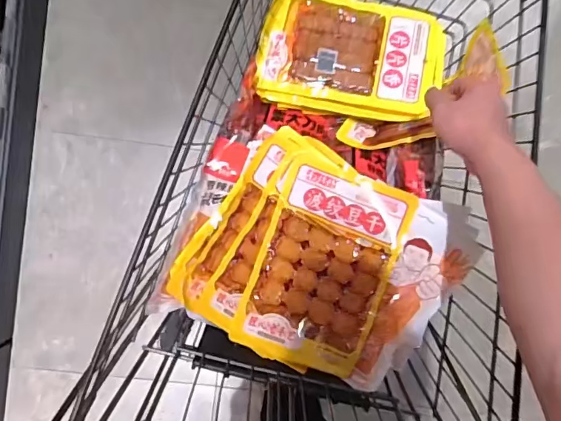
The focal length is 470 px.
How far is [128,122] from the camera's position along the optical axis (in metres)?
1.193

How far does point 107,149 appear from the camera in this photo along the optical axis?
119.7 centimetres

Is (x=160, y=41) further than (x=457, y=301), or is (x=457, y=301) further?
(x=160, y=41)

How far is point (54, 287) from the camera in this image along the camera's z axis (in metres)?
1.198

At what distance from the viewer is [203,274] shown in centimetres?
56.0

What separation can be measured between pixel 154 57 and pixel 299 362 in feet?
2.998

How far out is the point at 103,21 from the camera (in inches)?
48.23

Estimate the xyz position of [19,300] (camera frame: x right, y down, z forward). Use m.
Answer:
(-0.660, 0.229, 1.173)

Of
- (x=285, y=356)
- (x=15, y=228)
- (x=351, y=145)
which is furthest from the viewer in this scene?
(x=15, y=228)

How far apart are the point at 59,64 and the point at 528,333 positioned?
1.252 metres

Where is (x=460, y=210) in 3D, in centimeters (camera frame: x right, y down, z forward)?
(23.3, 0.0, 61.6)

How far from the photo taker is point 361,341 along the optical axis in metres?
0.590

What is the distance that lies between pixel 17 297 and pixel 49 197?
0.867 ft

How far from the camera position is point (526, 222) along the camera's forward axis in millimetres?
363

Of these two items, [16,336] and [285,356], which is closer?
[285,356]

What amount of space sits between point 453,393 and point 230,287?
30.4 cm

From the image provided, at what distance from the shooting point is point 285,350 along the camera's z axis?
0.576 metres

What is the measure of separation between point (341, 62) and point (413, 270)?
321mm

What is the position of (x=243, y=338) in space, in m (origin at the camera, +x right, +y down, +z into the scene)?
(-0.044, 0.152, 0.555)

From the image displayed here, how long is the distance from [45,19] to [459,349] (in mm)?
1215

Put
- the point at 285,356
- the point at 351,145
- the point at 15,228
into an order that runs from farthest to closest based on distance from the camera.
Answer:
the point at 15,228
the point at 351,145
the point at 285,356

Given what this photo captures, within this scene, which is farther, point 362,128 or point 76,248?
point 76,248

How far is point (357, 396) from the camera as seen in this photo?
0.564 m
